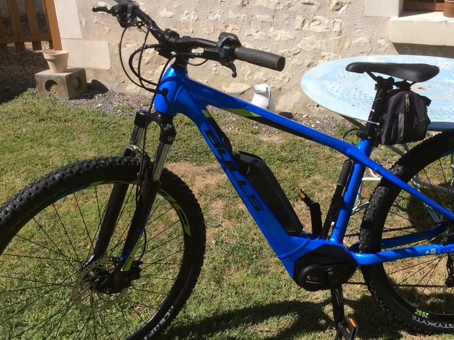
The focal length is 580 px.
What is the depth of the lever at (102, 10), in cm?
161.3
